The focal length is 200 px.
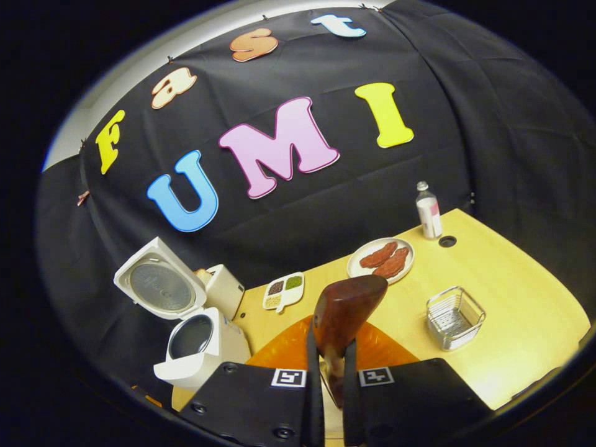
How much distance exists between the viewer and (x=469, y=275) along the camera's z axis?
1.037 feet

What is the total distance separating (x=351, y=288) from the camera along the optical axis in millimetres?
79

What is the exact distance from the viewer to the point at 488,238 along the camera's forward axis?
1.175ft

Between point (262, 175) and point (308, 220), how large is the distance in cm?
25.2

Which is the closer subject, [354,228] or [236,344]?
[236,344]

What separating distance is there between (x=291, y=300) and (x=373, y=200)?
19.70 inches

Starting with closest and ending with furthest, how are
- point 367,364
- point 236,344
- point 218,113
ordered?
point 367,364, point 236,344, point 218,113

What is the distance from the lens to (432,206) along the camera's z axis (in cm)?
45.2

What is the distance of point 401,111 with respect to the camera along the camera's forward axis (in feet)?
1.865

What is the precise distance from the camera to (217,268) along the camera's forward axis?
710 millimetres

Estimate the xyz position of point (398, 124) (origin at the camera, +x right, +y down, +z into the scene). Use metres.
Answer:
(0.358, -0.431, 0.593)

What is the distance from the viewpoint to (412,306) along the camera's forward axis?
35.1cm

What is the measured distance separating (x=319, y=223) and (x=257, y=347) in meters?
0.532

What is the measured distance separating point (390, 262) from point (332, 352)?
488 millimetres

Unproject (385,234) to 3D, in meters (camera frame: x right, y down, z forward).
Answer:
(0.356, 0.050, 0.759)

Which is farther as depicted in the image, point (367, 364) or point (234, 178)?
point (234, 178)

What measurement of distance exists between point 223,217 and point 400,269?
643 millimetres

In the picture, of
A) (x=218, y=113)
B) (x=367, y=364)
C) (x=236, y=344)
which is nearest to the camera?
(x=367, y=364)

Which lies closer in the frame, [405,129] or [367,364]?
[367,364]

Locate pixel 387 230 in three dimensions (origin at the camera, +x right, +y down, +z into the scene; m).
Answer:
(0.361, 0.029, 0.752)

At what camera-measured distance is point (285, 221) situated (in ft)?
2.445

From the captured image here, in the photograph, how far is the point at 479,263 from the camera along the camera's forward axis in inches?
12.63

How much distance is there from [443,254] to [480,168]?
54.7 cm
